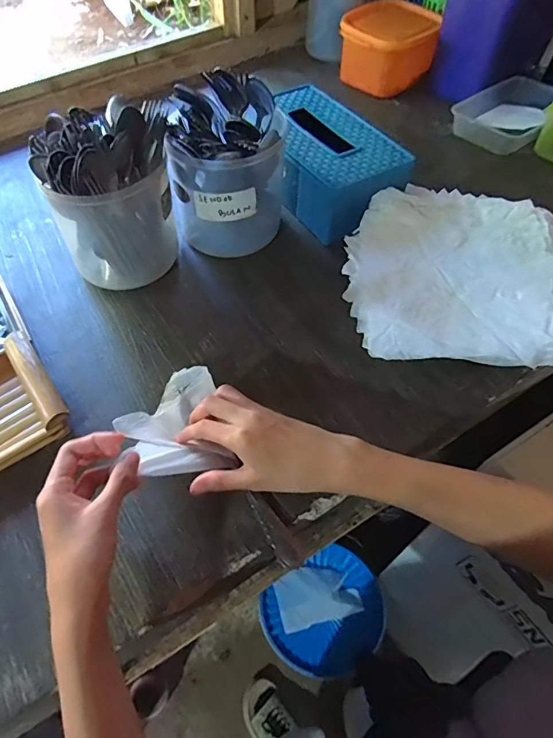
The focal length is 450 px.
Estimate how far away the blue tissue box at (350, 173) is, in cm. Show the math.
Endpoints: (275, 96), (376, 193)
Actual size ≈ 19.1 cm
Size in pixels = √((376 − 275)² + (193 − 96)²) = 140 px
Depth = focal length × actual size / size in pixels = 450 × 19.1 / 140 = 61.4 cm
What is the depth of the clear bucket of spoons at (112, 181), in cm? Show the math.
Endpoints: (113, 96), (113, 291)
Actual size ≈ 22.7 cm
Size in pixels = 291 − 96 = 195 px
Depth = focal length × actual size / size in pixels = 450 × 22.7 / 195 = 52.4 cm
